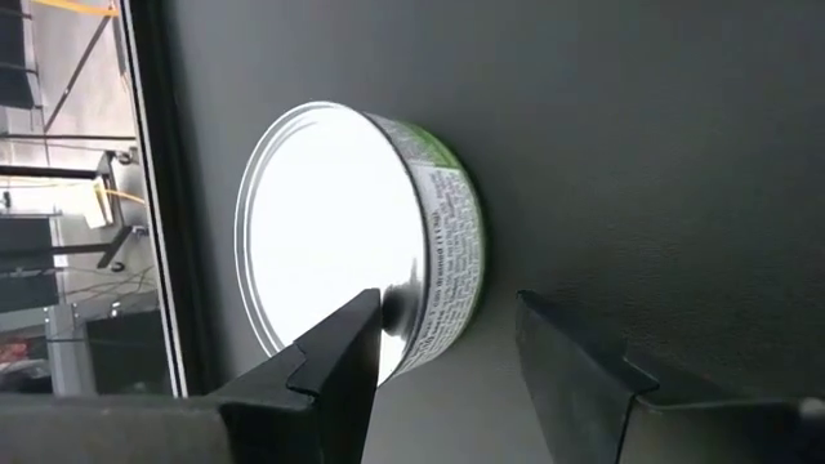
left or right for the silver-grey metal-lidded round tin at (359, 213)
Answer:
Left
In the wrist camera, up or down from the end effector centerline, how far is the silver-grey metal-lidded round tin? Round it.
Answer:
2 cm up
Still short of the silver-grey metal-lidded round tin after the jaws advance 3.3 cm straight ahead?
Answer:
No
